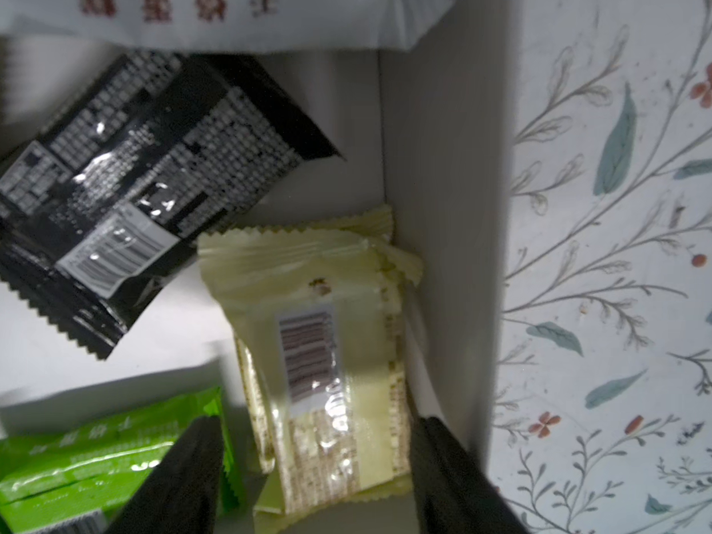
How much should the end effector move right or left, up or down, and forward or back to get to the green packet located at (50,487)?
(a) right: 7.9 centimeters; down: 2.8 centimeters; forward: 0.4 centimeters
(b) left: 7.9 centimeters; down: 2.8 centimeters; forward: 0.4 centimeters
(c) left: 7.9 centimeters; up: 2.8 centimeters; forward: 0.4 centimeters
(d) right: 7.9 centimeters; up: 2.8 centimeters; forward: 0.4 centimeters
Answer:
b
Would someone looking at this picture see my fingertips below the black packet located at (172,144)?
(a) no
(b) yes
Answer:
b
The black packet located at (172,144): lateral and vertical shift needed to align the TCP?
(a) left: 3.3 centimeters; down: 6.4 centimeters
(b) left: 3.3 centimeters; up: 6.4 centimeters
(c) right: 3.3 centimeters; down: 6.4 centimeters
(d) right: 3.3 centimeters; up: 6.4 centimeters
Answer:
b
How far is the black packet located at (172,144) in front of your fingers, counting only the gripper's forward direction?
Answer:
1.8 centimeters.
